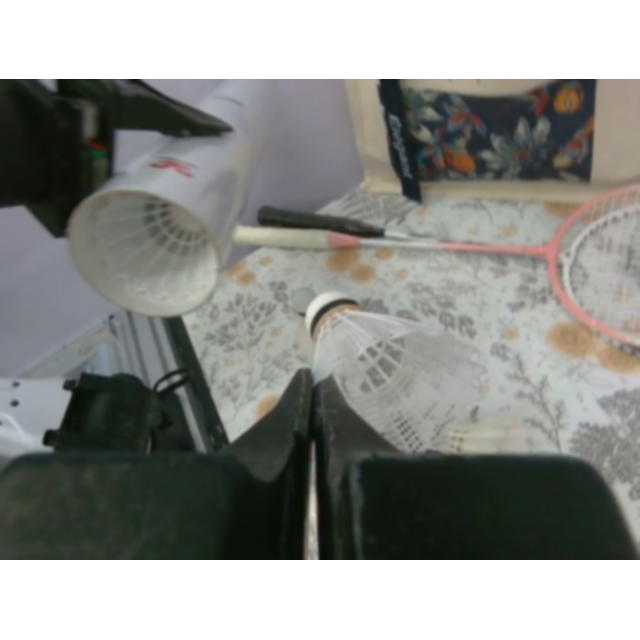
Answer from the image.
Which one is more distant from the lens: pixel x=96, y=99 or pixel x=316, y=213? Pixel x=316, y=213
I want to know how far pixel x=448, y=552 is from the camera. 2.9 centimetres
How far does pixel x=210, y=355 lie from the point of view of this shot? 54.3 centimetres
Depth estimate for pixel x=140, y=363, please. 57.7 centimetres
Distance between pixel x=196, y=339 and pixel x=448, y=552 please 56.6 centimetres
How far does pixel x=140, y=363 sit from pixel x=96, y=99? 42.9 centimetres
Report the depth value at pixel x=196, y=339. 56.9 centimetres
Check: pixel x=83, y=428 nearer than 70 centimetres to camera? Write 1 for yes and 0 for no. 1
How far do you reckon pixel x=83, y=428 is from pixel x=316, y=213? 43.0 centimetres
